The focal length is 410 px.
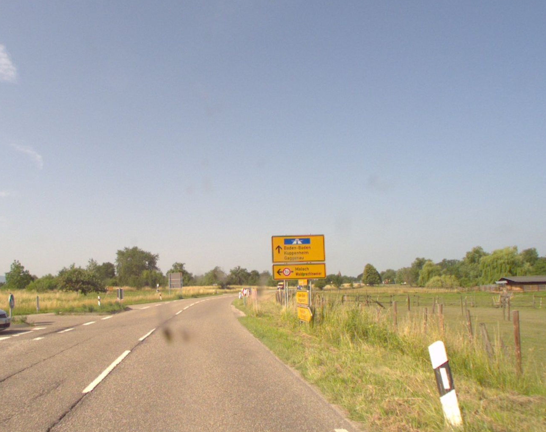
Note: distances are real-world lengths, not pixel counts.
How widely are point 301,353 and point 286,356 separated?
45 centimetres

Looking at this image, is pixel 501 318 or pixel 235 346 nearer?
pixel 235 346

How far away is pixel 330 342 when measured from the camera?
1165 centimetres

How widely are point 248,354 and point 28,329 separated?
1082 centimetres

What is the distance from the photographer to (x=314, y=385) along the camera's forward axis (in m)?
6.36

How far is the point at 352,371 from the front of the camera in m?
7.41

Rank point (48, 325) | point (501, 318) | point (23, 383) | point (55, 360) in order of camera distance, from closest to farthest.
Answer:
point (23, 383) → point (55, 360) → point (48, 325) → point (501, 318)

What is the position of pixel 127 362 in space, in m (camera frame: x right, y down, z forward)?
(-3.00, 2.97, 7.84)

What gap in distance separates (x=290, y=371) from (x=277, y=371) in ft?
0.72

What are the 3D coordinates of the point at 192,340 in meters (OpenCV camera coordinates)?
(-2.32, 3.56, 11.48)

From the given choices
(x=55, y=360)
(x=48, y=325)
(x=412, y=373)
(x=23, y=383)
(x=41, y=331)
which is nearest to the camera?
(x=23, y=383)

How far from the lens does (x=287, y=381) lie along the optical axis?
260 inches

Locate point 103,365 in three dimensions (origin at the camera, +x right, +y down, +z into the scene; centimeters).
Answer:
(-337, 292, 745)

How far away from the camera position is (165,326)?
15.9m

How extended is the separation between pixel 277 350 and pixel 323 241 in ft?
41.7

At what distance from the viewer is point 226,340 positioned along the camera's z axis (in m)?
11.6

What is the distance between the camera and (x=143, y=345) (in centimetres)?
1028

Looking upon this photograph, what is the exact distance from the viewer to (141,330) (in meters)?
14.3

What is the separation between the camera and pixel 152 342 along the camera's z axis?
10901mm

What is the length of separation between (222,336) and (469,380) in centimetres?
661

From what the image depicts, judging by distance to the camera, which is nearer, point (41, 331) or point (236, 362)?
point (236, 362)

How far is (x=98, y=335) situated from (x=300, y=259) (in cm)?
959
